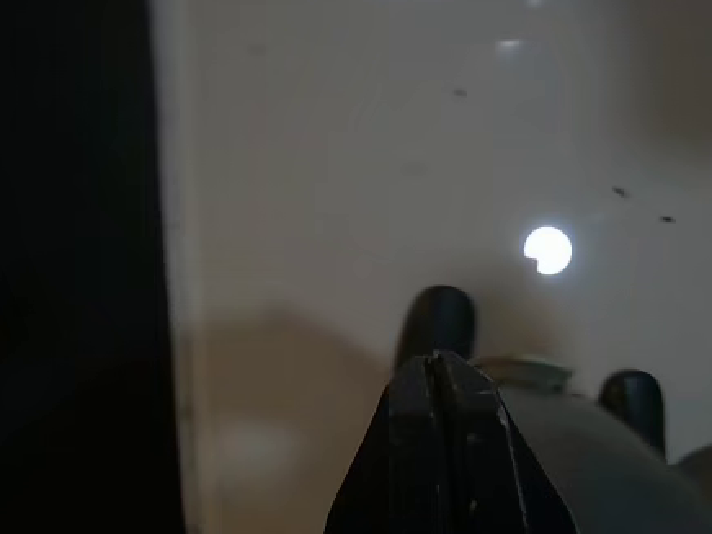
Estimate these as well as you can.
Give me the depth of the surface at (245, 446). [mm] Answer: 602 mm from the camera.
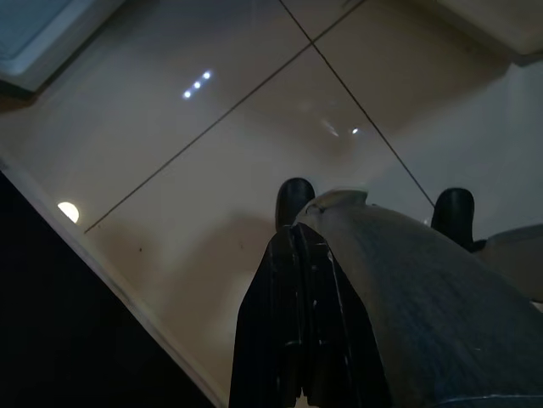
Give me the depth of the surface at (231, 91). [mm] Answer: 596 mm from the camera.
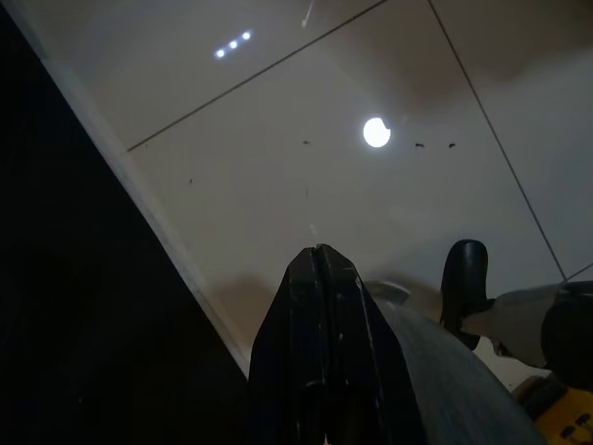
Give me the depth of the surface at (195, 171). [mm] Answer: 606 mm from the camera.
